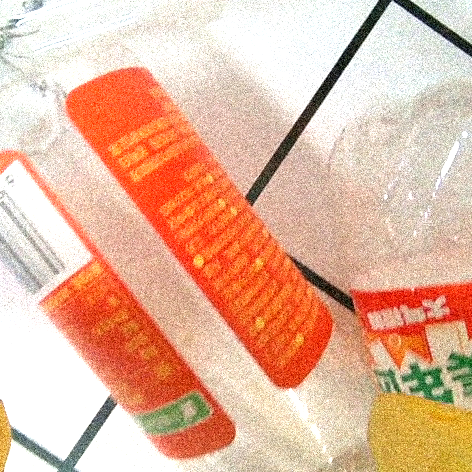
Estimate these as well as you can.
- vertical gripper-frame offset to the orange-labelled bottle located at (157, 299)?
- 2.7 cm up.
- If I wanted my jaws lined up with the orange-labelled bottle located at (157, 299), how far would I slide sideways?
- 0.6 cm left.
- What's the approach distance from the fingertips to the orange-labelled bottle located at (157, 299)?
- 0.5 cm.
